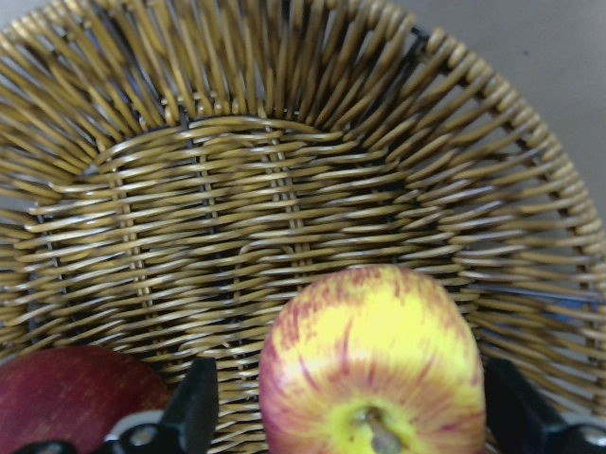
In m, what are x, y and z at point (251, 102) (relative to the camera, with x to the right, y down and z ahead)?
(-0.021, -0.046, 0.163)

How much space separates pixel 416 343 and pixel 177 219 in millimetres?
104

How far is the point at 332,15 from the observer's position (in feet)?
0.464

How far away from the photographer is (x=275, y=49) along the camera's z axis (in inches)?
5.90

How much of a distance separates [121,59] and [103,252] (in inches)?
2.85

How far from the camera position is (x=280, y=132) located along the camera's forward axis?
0.544 feet

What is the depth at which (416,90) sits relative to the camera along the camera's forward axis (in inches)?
5.86

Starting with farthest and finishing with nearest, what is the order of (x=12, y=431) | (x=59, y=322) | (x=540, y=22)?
(x=59, y=322) → (x=540, y=22) → (x=12, y=431)

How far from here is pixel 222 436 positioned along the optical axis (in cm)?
18.3

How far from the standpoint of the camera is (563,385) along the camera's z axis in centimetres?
16.0

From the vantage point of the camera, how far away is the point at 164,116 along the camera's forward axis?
0.542 ft

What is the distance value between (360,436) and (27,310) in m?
0.142

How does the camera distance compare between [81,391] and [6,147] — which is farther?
[6,147]

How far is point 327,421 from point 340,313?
0.027 meters

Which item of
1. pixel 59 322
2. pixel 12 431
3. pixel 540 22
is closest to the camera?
pixel 12 431

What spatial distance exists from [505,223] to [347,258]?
5.9cm

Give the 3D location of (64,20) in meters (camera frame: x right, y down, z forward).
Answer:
(-0.076, -0.065, 0.136)

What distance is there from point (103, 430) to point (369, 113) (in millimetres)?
134

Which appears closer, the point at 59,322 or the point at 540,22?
the point at 540,22

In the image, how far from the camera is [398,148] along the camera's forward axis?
0.164 meters

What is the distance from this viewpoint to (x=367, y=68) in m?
0.150

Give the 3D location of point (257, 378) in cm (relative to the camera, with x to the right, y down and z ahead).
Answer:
(-2.1, 6.3, 18.1)
